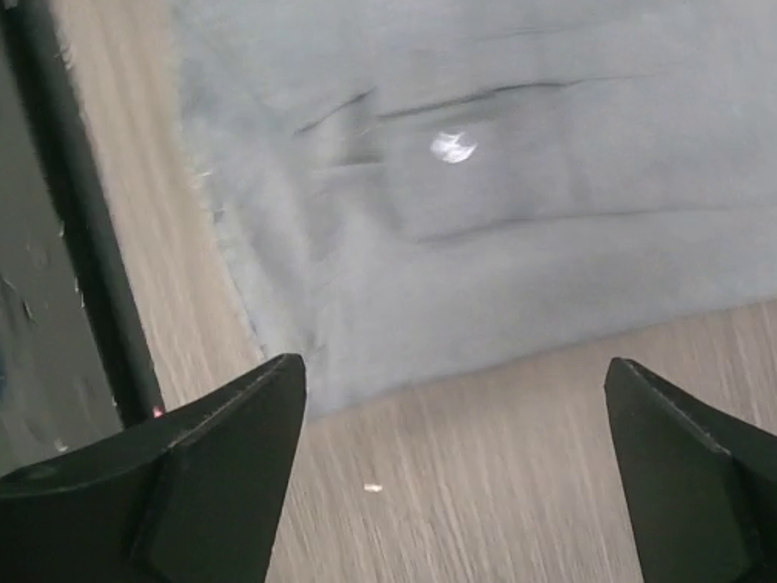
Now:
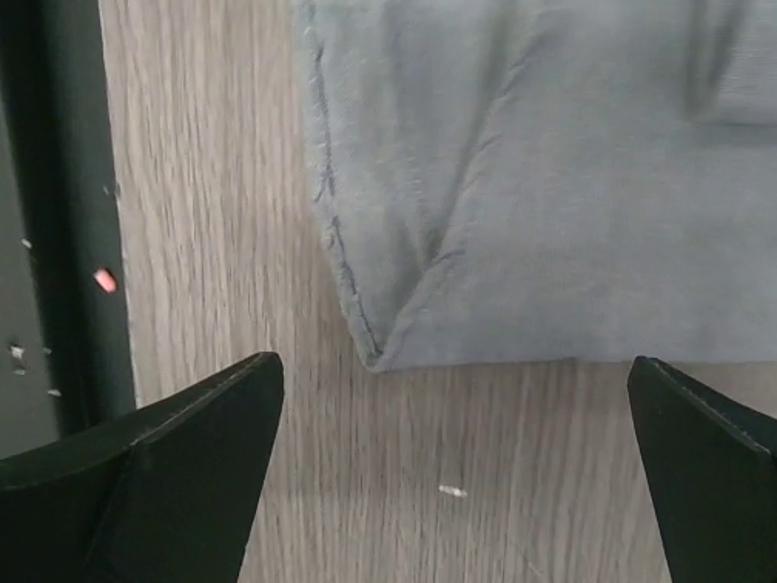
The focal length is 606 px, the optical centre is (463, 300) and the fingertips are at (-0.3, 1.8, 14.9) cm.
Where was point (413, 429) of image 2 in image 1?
[338, 453]
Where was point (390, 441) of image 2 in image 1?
[327, 466]
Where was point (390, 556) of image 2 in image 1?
[350, 542]
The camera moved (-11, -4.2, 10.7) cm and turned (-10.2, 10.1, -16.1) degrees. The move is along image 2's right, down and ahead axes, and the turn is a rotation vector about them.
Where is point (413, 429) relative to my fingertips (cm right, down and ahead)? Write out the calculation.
Match in image 1: (338, 453)
Lens distortion: small
Without the rotation = (338, 453) rotated by (10.2, -10.1, 16.1) degrees = (202, 292)
Parallax in x = 202 - 413 = -211 px
Pixels from centre = 202 - 463 = -261 px
Depth = (focal length * move right - pixels from centre * move ahead) / parallax = (606 * (-11) - (-261) * 10.7) / (-211) = (-6666 - (-2792.7)) / (-211) = -3873.3 / (-211) = 18.4 cm
Right of the camera = (x - centre x) * depth / focal length = (413 - 463) * 18.4 / 606 = -1.5 cm
Down from the camera = (y - centre y) * depth / focal length = (429 - 300) * 18.4 / 606 = 3.9 cm
From the fingertips = (right, down, depth) - fingertips = (-1.5, 3.9, 18.4) - (-0.3, 1.8, 14.9) = (-1.2, 2.1, 3.5) cm
Between the fingers? no
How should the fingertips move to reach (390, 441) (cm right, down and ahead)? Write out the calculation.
Match in image 1: (327, 466)
Lens distortion: small
Without the rotation = (327, 466) rotated by (10.2, -10.1, 16.1) degrees = (187, 302)
Parallax in x = 187 - 390 = -203 px
Pixels from centre = 187 - 463 = -276 px
Depth = (focal length * move right - pixels from centre * move ahead) / parallax = (606 * (-11) - (-276) * 10.7) / (-203) = (-6666 - (-2953.2)) / (-203) = -3712.8 / (-203) = 18.3 cm
Right of the camera = (x - centre x) * depth / focal length = (390 - 463) * 18.3 / 606 = -2.2 cm
Down from the camera = (y - centre y) * depth / focal length = (441 - 300) * 18.3 / 606 = 4.3 cm
From the fingertips = (right, down, depth) - fingertips = (-2.2, 4.3, 18.3) - (-0.3, 1.8, 14.9) = (-1.9, 2.5, 3.4) cm
Between the fingers? no
